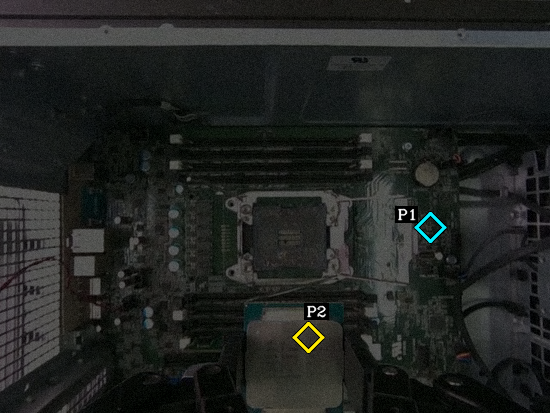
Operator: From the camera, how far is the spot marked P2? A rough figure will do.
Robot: Around 149 mm.
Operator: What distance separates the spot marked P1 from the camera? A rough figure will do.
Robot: Around 282 mm.
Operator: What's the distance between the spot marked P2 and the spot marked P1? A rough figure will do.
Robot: Around 181 mm.
